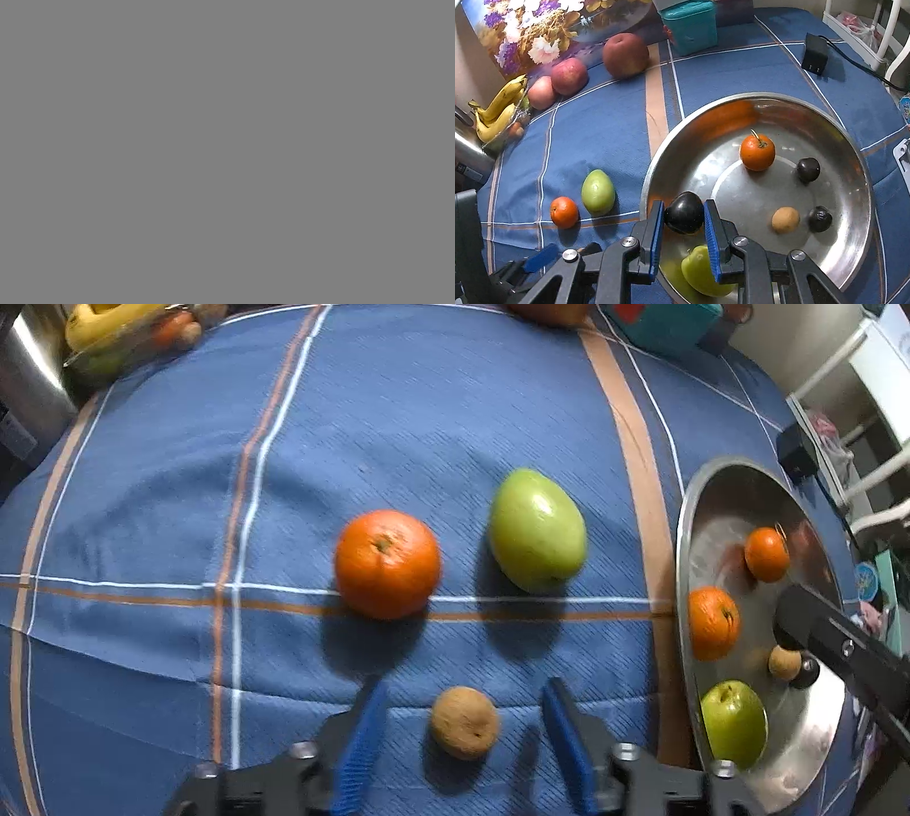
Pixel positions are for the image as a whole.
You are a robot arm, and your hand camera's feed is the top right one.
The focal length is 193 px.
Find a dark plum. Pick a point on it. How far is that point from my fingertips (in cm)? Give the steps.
Where the fingertips would meet: pixel (683, 209), depth ≈ 12.9 cm
Dark plum: pixel (684, 216), depth ≈ 11.0 cm
Ahead = object depth − fingertip depth = 11.0 − 12.9 = -1.9 cm
Right of the fingertips ≈ 0.1 cm
Down from the fingertips ≈ -0.1 cm
Straight-line distance = √(ahead² + right² + down²) = √((-1.9)² + 0.1² + (-0.1)²) = 1.9 cm
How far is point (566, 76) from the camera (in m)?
0.282
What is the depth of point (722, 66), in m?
0.259
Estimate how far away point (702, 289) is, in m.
0.128
